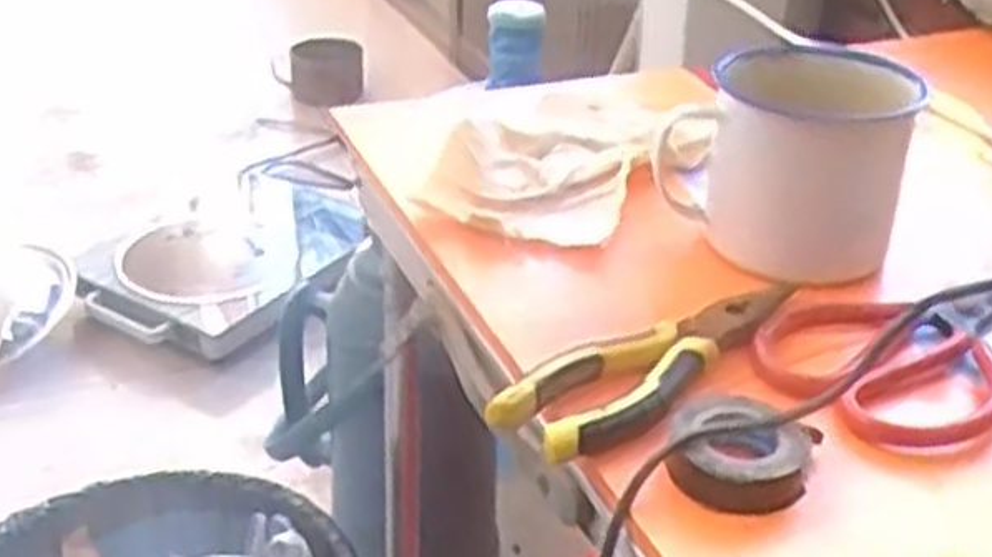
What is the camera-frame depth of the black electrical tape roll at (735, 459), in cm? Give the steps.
Edges: (669, 433), (821, 433)
True size parallel to the image plane ≈ 6.1 cm
Size in the image = 821 - 669 = 152 px
Focal length ≈ 1240 px
Depth = focal length * true size / size in the image = 1240 * 6.1 / 152 = 49.8 cm
